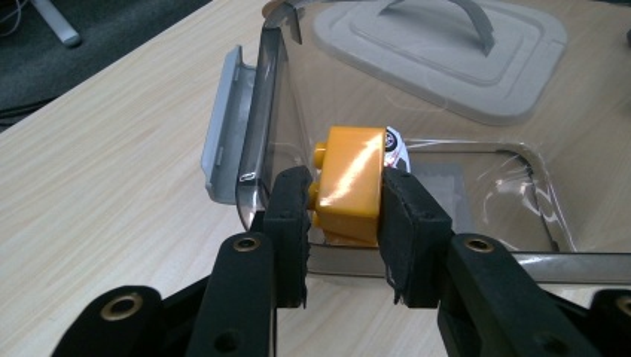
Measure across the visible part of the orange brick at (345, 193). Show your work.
Real size ≈ 4.1 cm
Opposite edges: (341, 240), (351, 127)
Size in pixels = √((351 - 341)² + (240 - 127)²) = 113 px
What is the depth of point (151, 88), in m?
0.337
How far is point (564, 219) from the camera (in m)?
0.249
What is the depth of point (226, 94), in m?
0.163
